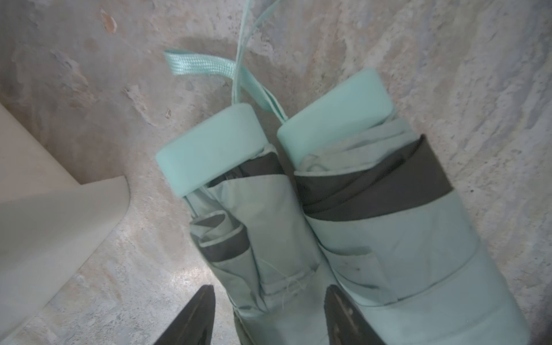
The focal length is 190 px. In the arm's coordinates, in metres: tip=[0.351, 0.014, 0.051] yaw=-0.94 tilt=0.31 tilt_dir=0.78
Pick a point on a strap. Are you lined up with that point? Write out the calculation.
Strap: at (187, 62)
Where the gripper would land: (269, 292)
Error right in the picture ≈ -0.047 m
Error up in the picture ≈ 0.109 m
Picture right, in the arm's axes = (cos(yaw), sin(yaw)) = (cos(-0.94), sin(-0.94)) = (0.590, -0.808)
Picture up, in the arm's axes = (-sin(yaw), cos(yaw)) = (0.808, 0.590)
Move = error right × picture right + error up × picture up = -0.047 × (0.590, -0.808) + 0.109 × (0.808, 0.590) = (0.060, 0.102) m
Goal = tip + move = (0.351, 0.014) + (0.060, 0.102) = (0.411, 0.116) m
Length of the move = √(0.060² + 0.102²) = 0.118 m
Lined up (within 0.02 m)? 0.118 ≥ 0.02, so no
